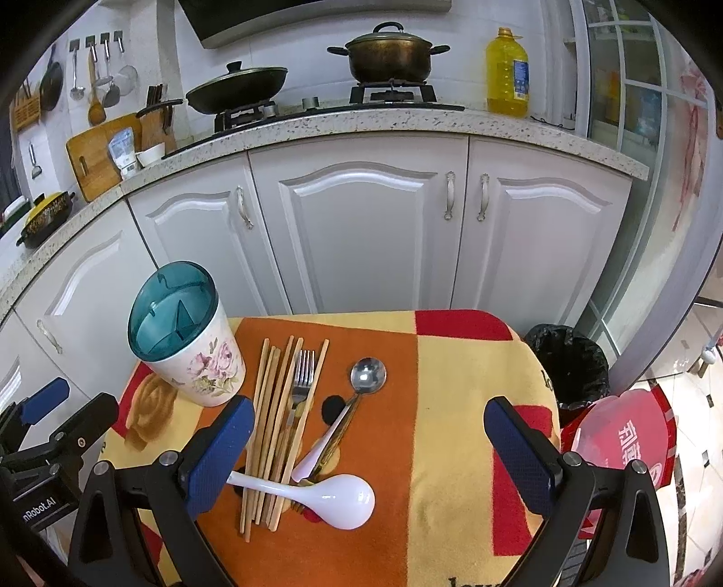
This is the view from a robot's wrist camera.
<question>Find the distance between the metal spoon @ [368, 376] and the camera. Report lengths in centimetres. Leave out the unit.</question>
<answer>29.9</answer>
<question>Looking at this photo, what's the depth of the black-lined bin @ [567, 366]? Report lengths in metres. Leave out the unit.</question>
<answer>0.651</answer>
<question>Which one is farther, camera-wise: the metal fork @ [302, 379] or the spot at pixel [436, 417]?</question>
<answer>metal fork @ [302, 379]</answer>
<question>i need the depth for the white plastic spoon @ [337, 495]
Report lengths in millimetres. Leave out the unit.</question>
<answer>211</answer>
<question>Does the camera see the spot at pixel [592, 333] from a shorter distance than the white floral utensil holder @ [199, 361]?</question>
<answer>no</answer>
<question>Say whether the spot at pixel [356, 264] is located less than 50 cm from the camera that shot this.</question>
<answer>no</answer>
